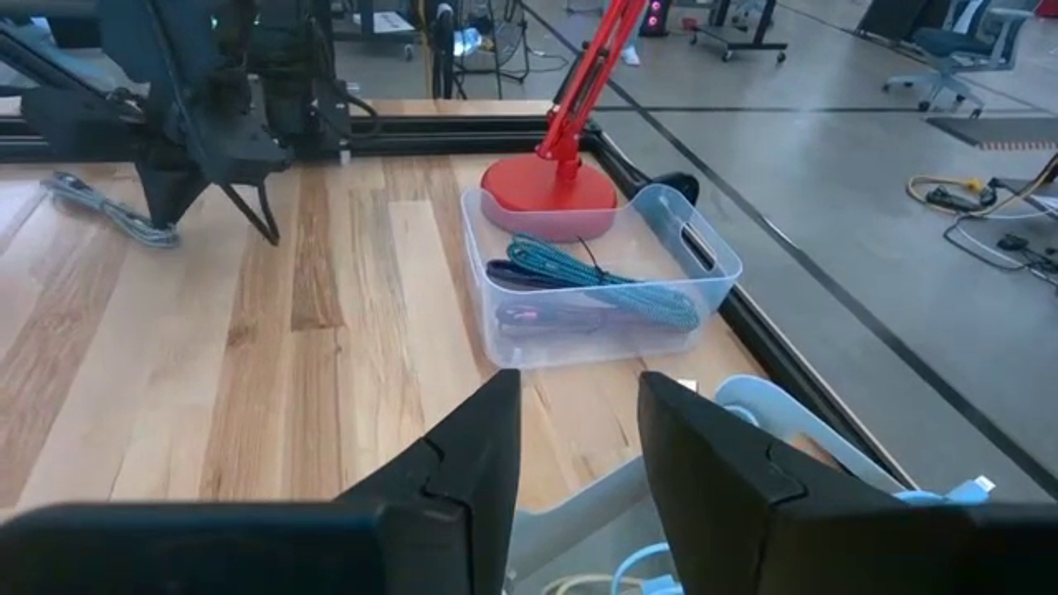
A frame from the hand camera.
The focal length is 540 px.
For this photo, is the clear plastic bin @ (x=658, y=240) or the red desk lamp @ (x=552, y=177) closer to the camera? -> clear plastic bin
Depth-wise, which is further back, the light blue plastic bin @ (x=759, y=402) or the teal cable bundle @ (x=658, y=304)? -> teal cable bundle
